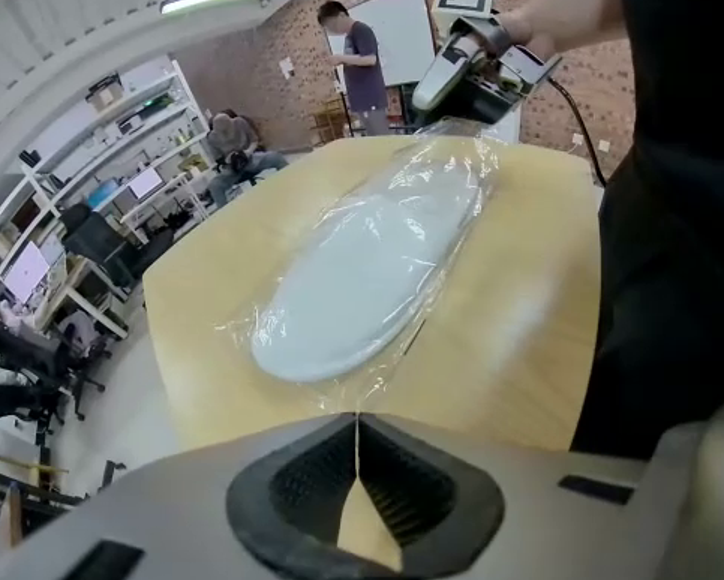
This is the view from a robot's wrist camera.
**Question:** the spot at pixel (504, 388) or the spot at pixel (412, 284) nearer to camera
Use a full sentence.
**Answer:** The spot at pixel (504, 388) and the spot at pixel (412, 284) differ in depth, and the closer of them is the spot at pixel (504, 388).

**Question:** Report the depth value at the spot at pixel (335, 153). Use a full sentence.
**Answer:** The photo places the spot at pixel (335, 153) at a depth of 18.7 inches.

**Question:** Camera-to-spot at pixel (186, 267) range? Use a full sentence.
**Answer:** The camera sees the spot at pixel (186, 267) at a depth of 11.6 inches.

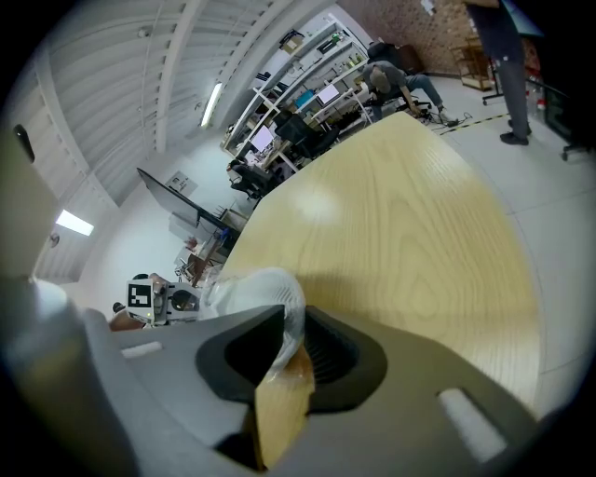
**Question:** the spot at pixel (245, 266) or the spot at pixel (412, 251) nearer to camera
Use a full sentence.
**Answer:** The spot at pixel (245, 266) and the spot at pixel (412, 251) differ in depth, and the closer of them is the spot at pixel (412, 251).

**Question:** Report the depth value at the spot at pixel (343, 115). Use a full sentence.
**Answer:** The photo places the spot at pixel (343, 115) at a depth of 84.1 inches.

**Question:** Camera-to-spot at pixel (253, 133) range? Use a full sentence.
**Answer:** The camera sees the spot at pixel (253, 133) at a depth of 109.1 inches.

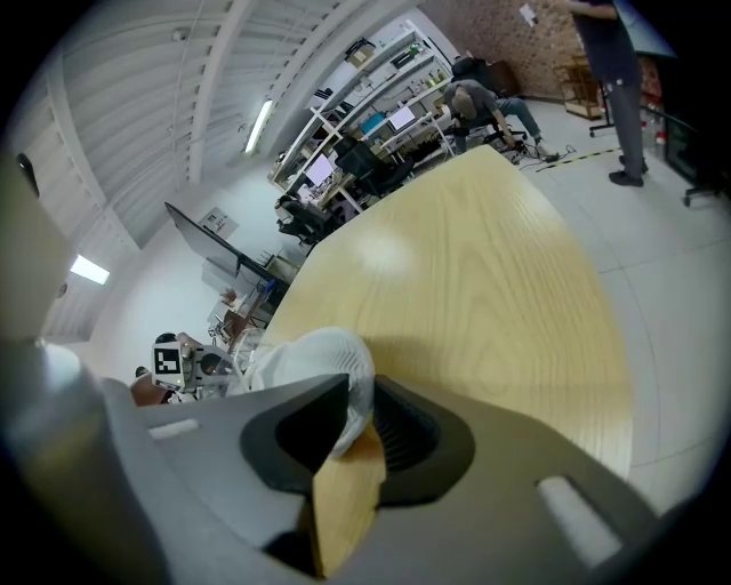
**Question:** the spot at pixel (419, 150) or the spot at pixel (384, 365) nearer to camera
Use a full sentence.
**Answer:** The spot at pixel (419, 150) and the spot at pixel (384, 365) differ in depth, and the closer of them is the spot at pixel (384, 365).

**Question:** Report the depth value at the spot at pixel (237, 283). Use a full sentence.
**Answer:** The photo places the spot at pixel (237, 283) at a depth of 80.5 inches.

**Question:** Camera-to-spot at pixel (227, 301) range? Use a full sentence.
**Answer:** The camera sees the spot at pixel (227, 301) at a depth of 68.6 inches.

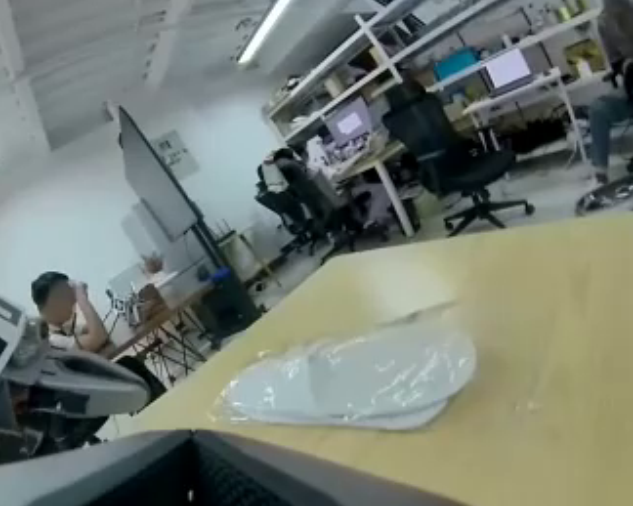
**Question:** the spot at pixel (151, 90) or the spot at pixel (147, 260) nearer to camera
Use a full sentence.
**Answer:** The spot at pixel (151, 90) and the spot at pixel (147, 260) differ in depth, and the closer of them is the spot at pixel (147, 260).

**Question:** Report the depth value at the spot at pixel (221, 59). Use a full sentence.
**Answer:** The photo places the spot at pixel (221, 59) at a depth of 149.6 inches.

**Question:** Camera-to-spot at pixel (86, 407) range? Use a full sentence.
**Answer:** The camera sees the spot at pixel (86, 407) at a depth of 6.7 inches.

